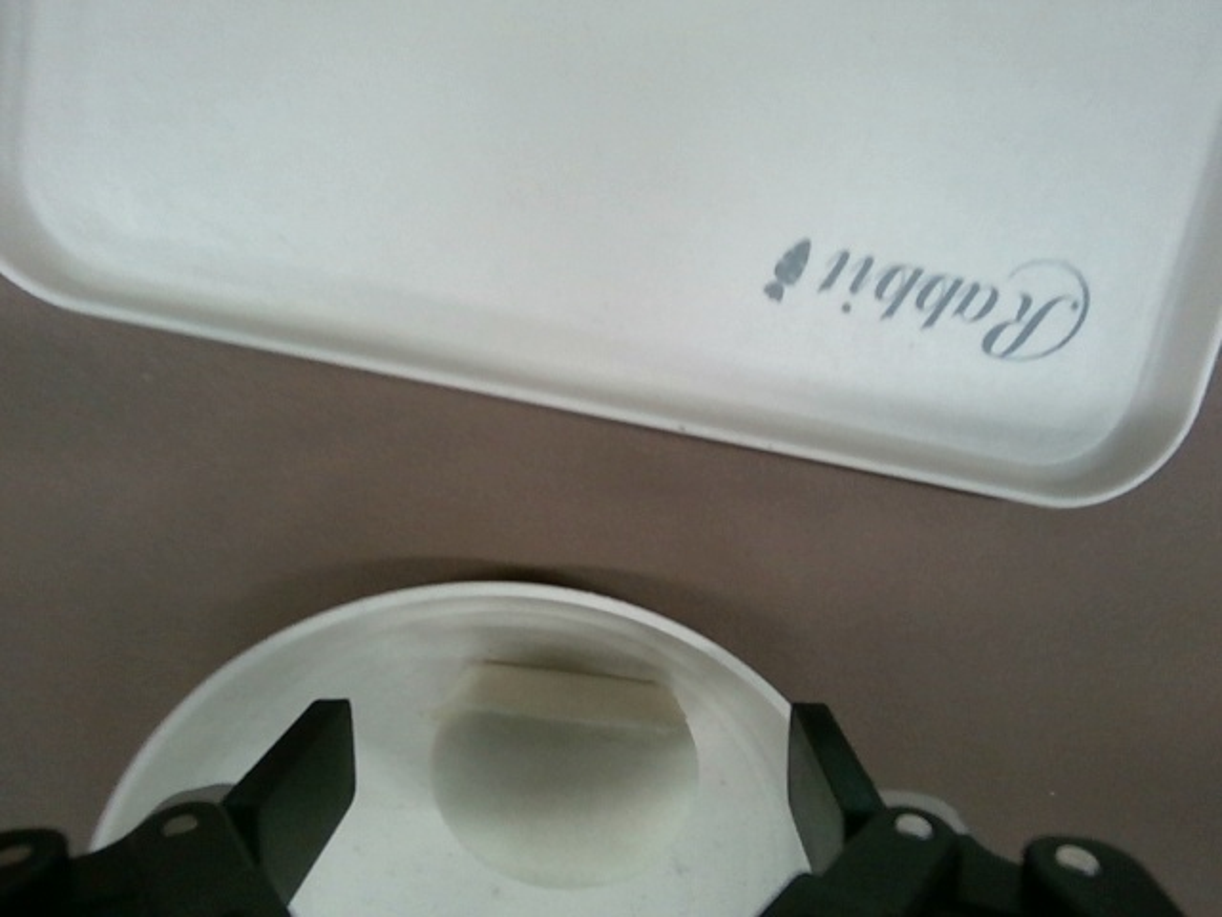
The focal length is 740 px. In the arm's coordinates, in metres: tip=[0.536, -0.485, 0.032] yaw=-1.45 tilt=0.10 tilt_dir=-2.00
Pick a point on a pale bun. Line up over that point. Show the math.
Pale bun: at (564, 812)
Where the gripper would land: (569, 724)
Offset right in the image ≈ -0.003 m
Offset up in the image ≈ -0.023 m
Image right, in the arm's axes = (cos(yaw), sin(yaw)) = (cos(-1.45), sin(-1.45)) = (0.121, -0.993)
Image up, in the arm's axes = (-sin(yaw), cos(yaw)) = (0.993, 0.121)
Move = offset right × image right + offset up × image up = -0.003 × (0.121, -0.993) + (-0.023) × (0.993, 0.121) = (-0.023, 0.000) m
Goal = tip + move = (0.536, -0.485) + (-0.023, 0.000) = (0.513, -0.485) m
Distance to move = √((-0.023)² + 0.000²) = 0.023 m
Lined up already (within 0.02 m)? 0.023 ≥ 0.02, so no
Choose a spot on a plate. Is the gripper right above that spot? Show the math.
Plate: at (212, 734)
Where the gripper would land: (569, 724)
Offset right in the image ≈ -0.087 m
Offset up in the image ≈ -0.003 m
Image right, in the arm's axes = (cos(yaw), sin(yaw)) = (cos(-1.45), sin(-1.45)) = (0.121, -0.993)
Image up, in the arm's axes = (-sin(yaw), cos(yaw)) = (0.993, 0.121)
Move = offset right × image right + offset up × image up = -0.087 × (0.121, -0.993) + (-0.003) × (0.993, 0.121) = (-0.014, 0.086) m
Goal = tip + move = (0.536, -0.485) + (-0.014, 0.086) = (0.522, -0.399) m
Distance to move = √((-0.014)² + 0.086²) = 0.087 m
Lined up (within 0.02 m)? 0.087 ≥ 0.02, so no
